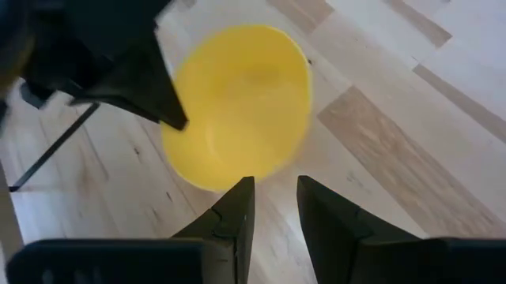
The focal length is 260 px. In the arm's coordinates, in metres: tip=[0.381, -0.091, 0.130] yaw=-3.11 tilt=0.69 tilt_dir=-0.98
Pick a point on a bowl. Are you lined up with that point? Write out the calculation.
Bowl: pixel (240, 102)
Spot straight below the gripper: (328, 195)
Offset right in the image ≈ -0.058 m
Offset up in the image ≈ 0.077 m
Image right, in the arm's axes = (cos(yaw), sin(yaw)) = (cos(-3.11), sin(-3.11)) = (-1.000, -0.032)
Image up, in the arm's axes = (-sin(yaw), cos(yaw)) = (0.032, -1.000)
Move = offset right * image right + offset up * image up = -0.058 * (-1.000, -0.032) + 0.077 * (0.032, -1.000) = (0.060, -0.075) m
New position = tip + move = (0.381, -0.091) + (0.060, -0.075) = (0.441, -0.166) m
Length of the move = sqrt(0.060^2 + (-0.075)^2) = 0.096 m
Lined up (within 0.02 m)? 0.096 >= 0.02, so no
